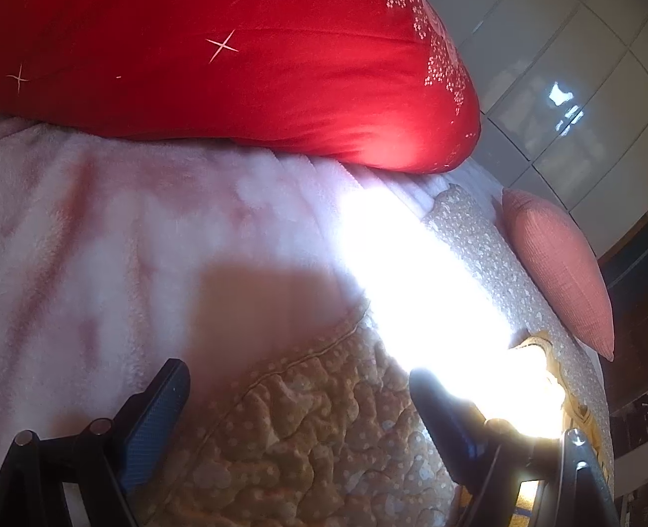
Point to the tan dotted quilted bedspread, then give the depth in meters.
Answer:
(313, 447), 0.119 meters

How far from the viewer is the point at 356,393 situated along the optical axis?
152 mm

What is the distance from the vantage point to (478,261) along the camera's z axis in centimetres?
39.3

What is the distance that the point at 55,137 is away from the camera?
0.463 ft

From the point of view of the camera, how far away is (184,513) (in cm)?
7.1

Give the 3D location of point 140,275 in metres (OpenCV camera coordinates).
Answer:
(-0.088, 0.005, 0.128)

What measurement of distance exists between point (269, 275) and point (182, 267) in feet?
0.167

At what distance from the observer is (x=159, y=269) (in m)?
0.139

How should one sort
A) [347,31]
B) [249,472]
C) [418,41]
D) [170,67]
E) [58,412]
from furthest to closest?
[418,41] → [347,31] → [170,67] → [249,472] → [58,412]

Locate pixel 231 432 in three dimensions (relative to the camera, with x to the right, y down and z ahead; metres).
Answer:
(-0.035, 0.066, 0.102)

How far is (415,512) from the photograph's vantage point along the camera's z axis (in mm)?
120

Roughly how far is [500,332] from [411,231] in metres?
0.159

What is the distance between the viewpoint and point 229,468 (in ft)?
0.300

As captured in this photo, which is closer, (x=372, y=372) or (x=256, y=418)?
(x=256, y=418)

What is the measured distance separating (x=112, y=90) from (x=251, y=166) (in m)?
0.129

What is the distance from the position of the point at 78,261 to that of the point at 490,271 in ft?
1.511

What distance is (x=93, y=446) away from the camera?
53mm

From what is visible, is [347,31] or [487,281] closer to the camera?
[347,31]

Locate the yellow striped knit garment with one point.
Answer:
(519, 516)
